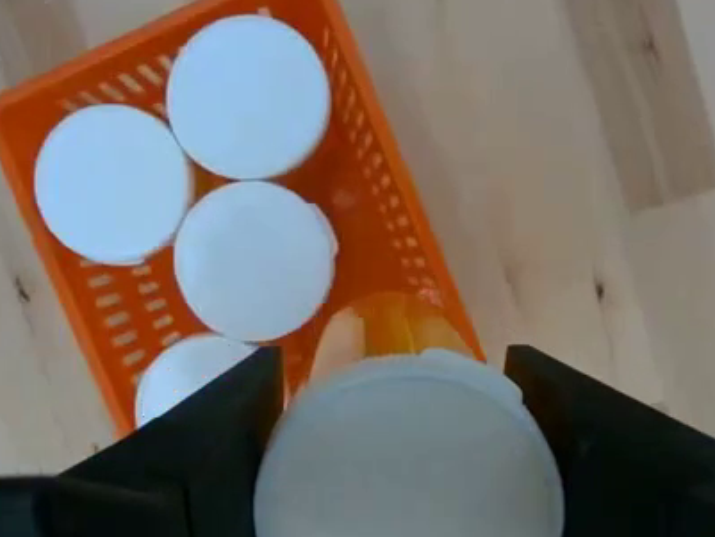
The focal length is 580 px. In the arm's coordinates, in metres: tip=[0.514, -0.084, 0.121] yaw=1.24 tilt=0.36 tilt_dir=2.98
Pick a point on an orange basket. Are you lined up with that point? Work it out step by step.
Orange basket: pixel (127, 313)
Spot straight below the gripper: (401, 374)
Offset right in the picture ≈ -0.092 m
Offset up in the picture ≈ 0.006 m
Picture right, in the arm's axes = (cos(yaw), sin(yaw)) = (cos(1.24), sin(1.24)) = (0.325, 0.946)
Picture up, in the arm's axes = (-sin(yaw), cos(yaw)) = (-0.946, 0.325)
Move = offset right × picture right + offset up × picture up = -0.092 × (0.325, 0.946) + 0.006 × (-0.946, 0.325) = (-0.036, -0.085) m
Goal = tip + move = (0.514, -0.084) + (-0.036, -0.085) = (0.478, -0.169) m
Distance to move = √((-0.036)² + (-0.085)²) = 0.092 m
Lined up (within 0.02 m)? 0.092 ≥ 0.02, so no
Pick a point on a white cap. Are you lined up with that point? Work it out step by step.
White cap: pixel (246, 88)
Spot straight below the gripper: (401, 374)
Offset right in the picture ≈ -0.041 m
Offset up in the picture ≈ 0.070 m
Picture right, in the arm's axes = (cos(yaw), sin(yaw)) = (cos(1.24), sin(1.24)) = (0.325, 0.946)
Picture up, in the arm's axes = (-sin(yaw), cos(yaw)) = (-0.946, 0.325)
Move = offset right × picture right + offset up × picture up = -0.041 × (0.325, 0.946) + 0.070 × (-0.946, 0.325) = (-0.080, -0.016) m
Goal = tip + move = (0.514, -0.084) + (-0.080, -0.016) = (0.434, -0.100) m
Distance to move = √((-0.080)² + (-0.016)²) = 0.082 m
Lined up (within 0.02 m)? 0.082 ≥ 0.02, so no
